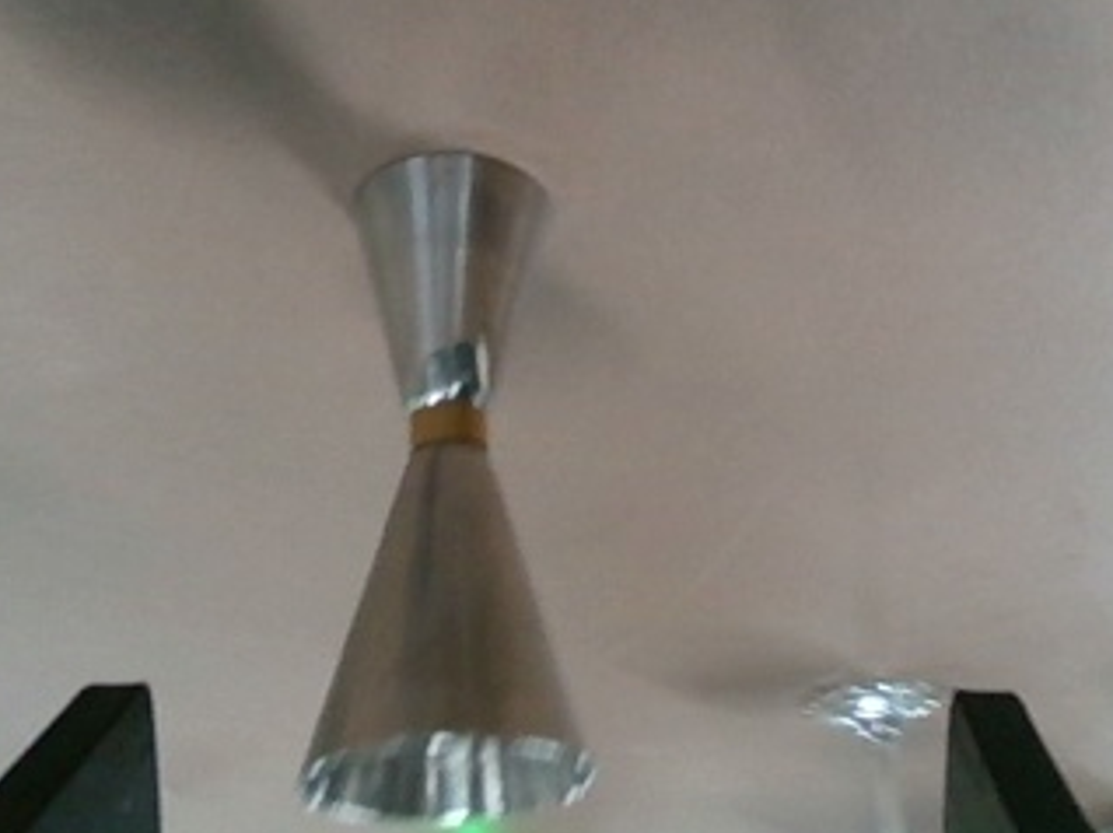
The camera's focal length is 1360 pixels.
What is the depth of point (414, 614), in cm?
21.9
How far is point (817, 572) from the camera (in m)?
0.49
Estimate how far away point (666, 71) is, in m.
0.25
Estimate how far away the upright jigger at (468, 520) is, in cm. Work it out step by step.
Physical size ≈ 12.2 cm
Opposite edges: (441, 823), (502, 161)
Size in the image = √((502 − 441)² + (823 − 161)²) = 665 px
Distance from the camera = focal length × physical size ÷ size in the image = 1360 × 12.2 ÷ 665 = 25.0 cm
